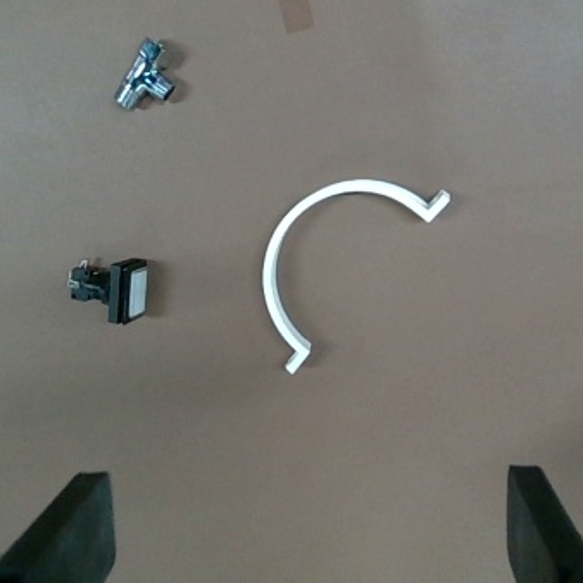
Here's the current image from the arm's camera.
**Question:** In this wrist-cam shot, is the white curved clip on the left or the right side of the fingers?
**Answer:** right

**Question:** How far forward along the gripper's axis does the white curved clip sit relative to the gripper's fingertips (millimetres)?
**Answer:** about 384 millimeters

